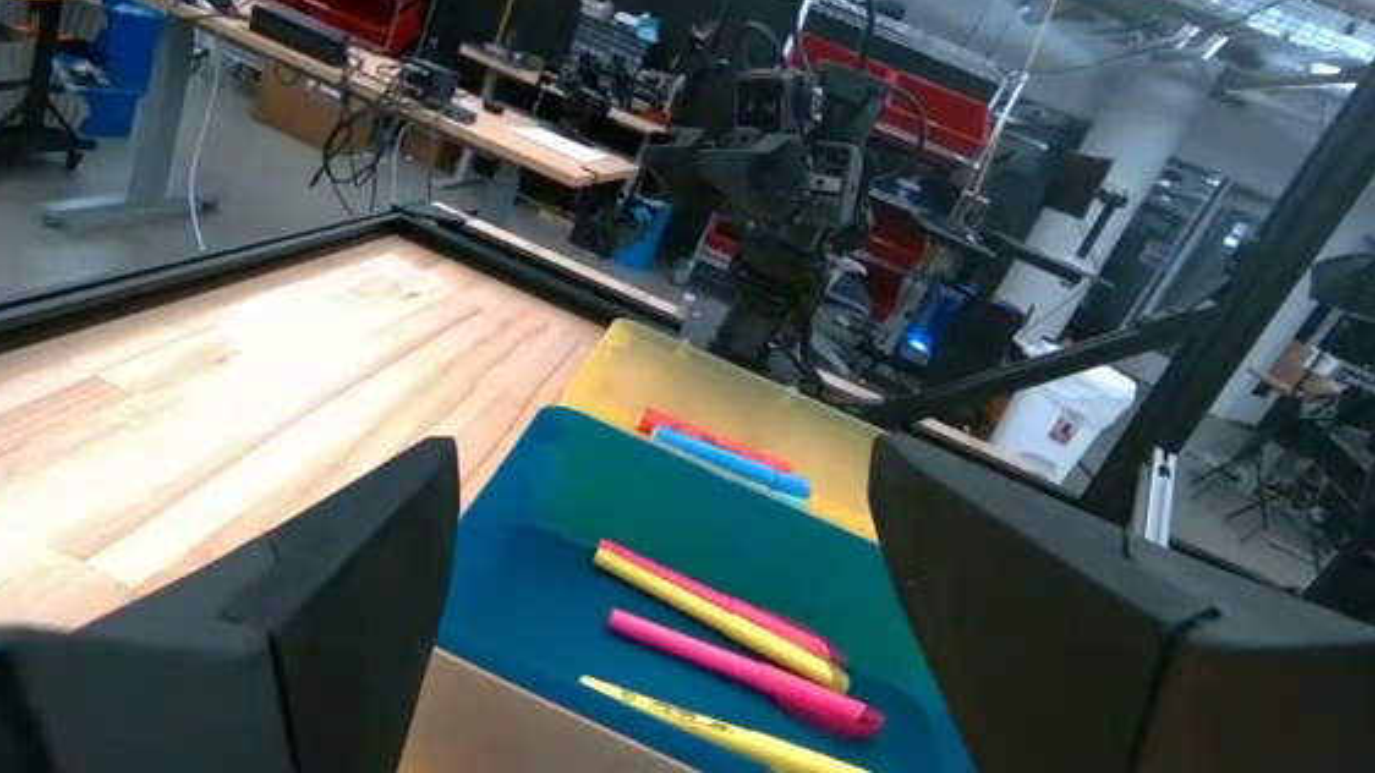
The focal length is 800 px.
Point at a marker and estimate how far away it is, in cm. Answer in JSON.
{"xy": [688, 602], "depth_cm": 40.6}
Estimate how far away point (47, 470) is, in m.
0.316
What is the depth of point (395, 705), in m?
0.082
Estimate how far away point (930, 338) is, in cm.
416.5
